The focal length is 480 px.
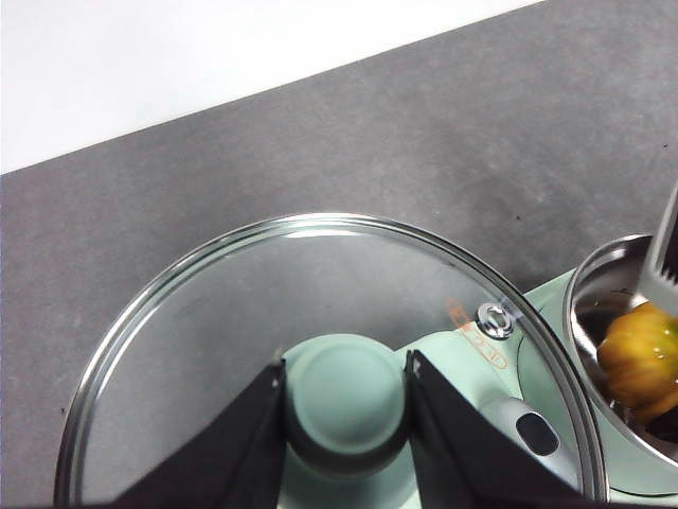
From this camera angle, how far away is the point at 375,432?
0.335ft

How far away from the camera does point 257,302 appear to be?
16.7 centimetres

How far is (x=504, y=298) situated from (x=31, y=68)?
0.459 metres

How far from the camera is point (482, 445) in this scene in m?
0.078

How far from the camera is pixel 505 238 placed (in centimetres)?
49.3

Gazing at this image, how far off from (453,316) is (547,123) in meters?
0.490

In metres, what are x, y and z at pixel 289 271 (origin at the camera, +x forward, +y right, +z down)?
(0.172, -0.021, 0.006)

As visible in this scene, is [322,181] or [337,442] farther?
[322,181]

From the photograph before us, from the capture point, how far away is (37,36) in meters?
0.408

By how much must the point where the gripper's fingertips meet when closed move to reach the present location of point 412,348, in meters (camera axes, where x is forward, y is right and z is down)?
(0.047, 0.022, 0.003)

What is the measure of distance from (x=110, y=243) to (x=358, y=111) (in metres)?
0.311

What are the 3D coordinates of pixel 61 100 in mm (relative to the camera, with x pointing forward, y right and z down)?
(465, -274, -149)

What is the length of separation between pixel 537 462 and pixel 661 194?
1.851 ft

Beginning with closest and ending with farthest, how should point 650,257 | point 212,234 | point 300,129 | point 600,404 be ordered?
point 600,404 → point 650,257 → point 212,234 → point 300,129

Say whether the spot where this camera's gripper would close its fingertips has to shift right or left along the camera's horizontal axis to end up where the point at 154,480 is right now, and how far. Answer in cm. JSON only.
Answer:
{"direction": "left", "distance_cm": 3.0}

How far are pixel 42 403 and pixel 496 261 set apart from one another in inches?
16.55

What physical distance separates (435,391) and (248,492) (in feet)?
0.132

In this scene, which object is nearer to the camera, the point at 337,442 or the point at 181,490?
the point at 181,490

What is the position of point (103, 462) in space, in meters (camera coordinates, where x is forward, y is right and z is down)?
(0.138, -0.070, 0.059)

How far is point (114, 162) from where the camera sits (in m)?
0.519

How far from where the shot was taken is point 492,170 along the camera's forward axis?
53.7cm

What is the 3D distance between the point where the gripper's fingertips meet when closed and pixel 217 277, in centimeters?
6.5

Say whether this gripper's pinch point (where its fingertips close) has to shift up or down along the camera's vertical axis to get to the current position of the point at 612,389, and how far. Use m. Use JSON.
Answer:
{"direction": "down", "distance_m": 0.057}

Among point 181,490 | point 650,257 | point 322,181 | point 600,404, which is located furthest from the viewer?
point 322,181

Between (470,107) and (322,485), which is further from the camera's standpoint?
(470,107)

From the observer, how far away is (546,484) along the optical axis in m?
0.069

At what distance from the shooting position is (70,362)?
40.9 centimetres
